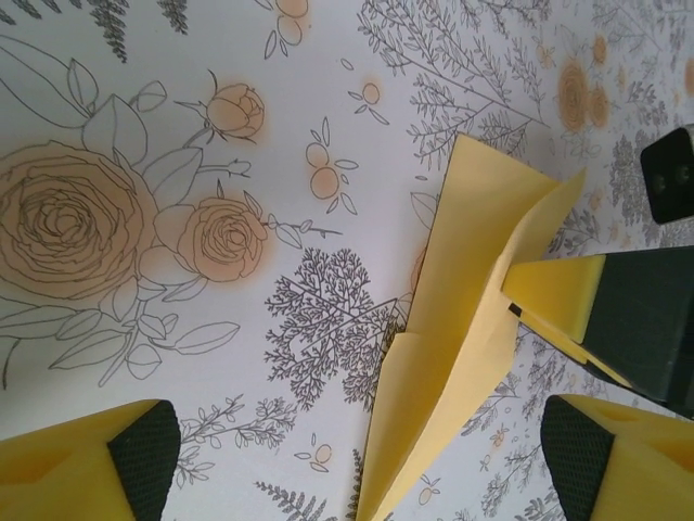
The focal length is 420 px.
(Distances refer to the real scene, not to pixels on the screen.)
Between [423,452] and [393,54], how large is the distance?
0.172 meters

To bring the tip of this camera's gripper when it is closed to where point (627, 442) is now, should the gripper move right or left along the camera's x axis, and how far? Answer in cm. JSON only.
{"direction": "right", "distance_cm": 4.3}

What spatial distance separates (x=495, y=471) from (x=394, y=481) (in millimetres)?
95

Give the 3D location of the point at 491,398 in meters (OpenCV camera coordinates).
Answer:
(0.078, 0.076, 0.234)

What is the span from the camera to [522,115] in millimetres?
236

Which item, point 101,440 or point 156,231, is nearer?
point 101,440

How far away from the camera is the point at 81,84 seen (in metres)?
0.105

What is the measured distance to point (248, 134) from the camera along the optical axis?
5.28 inches

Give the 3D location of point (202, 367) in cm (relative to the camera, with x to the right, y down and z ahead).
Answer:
(-4.6, 3.3, 12.9)

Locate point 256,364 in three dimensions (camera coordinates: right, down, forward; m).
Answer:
(-0.031, 0.034, 0.141)

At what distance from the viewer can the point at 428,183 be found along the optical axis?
19.0 centimetres

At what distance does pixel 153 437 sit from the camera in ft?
0.275

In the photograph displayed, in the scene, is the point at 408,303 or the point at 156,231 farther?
the point at 408,303

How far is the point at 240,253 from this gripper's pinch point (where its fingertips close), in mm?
66

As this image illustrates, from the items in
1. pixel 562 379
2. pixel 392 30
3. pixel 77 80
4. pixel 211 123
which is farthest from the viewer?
pixel 562 379

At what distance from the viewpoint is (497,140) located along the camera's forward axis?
222 mm

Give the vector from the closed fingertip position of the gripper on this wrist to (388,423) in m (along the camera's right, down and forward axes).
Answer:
(0.015, 0.036, 0.088)

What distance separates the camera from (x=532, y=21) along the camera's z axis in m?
0.237

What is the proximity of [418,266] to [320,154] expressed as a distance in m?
0.068

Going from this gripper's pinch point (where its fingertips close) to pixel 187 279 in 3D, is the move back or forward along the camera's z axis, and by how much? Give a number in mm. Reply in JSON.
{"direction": "forward", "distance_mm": 31}

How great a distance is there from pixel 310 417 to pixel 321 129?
0.345ft

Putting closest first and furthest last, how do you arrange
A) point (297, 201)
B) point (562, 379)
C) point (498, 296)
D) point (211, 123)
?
point (211, 123), point (297, 201), point (498, 296), point (562, 379)

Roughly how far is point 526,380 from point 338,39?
0.217 metres

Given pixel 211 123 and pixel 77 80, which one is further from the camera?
pixel 211 123

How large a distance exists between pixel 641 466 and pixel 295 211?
115 mm

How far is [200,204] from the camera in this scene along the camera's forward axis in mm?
126

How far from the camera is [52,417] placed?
105 mm
